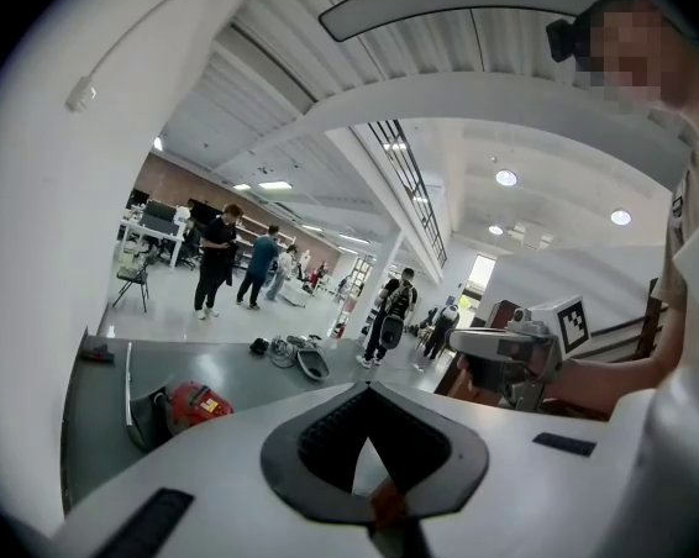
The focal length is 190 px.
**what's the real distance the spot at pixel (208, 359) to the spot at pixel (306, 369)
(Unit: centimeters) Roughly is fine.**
Around 97 cm

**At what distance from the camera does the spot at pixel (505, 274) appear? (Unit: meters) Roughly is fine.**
Around 1.62 m

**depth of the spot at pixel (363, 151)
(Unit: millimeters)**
Around 2128 mm

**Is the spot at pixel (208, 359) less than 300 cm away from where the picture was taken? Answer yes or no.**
Yes

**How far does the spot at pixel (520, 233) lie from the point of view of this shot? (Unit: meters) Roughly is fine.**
Around 5.10 m

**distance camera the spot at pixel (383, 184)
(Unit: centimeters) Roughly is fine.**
Around 265 cm

